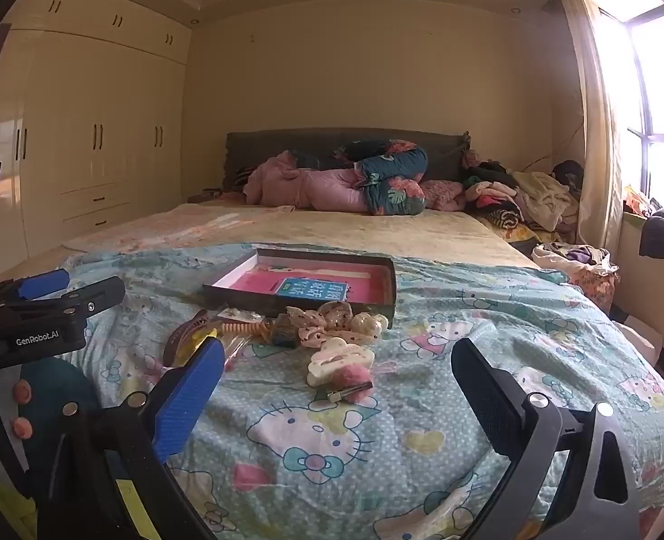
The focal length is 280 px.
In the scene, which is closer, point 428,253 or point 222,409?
point 222,409

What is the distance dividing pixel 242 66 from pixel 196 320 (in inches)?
116.80

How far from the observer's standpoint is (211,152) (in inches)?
101.78

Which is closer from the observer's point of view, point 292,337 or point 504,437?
point 504,437

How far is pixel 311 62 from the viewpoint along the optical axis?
210.8 cm

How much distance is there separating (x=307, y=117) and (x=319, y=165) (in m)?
0.631

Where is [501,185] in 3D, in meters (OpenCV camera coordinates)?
(1.106, -0.545, 1.523)

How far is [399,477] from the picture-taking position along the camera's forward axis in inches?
7.00

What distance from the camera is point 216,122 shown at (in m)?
2.464

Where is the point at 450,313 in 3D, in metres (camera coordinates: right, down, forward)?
(0.187, 0.069, 0.409)

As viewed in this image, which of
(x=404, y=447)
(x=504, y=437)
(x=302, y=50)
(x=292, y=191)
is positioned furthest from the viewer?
(x=302, y=50)

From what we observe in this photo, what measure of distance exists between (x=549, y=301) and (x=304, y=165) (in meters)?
1.951

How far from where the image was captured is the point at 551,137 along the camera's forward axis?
1.821m

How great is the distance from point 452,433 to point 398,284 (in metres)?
0.357

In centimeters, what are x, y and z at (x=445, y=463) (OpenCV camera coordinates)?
(9.5, 16.6, 18.1)

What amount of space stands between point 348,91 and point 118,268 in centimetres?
237.0

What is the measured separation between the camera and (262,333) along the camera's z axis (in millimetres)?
346

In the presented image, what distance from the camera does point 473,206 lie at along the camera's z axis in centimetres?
171.1

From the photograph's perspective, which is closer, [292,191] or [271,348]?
[271,348]

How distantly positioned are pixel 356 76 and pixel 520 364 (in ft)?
8.526

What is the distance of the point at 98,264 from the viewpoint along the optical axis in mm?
544

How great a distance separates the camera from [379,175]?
4.721 ft

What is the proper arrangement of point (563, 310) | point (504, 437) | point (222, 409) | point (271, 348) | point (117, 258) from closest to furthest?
point (504, 437) → point (222, 409) → point (271, 348) → point (563, 310) → point (117, 258)
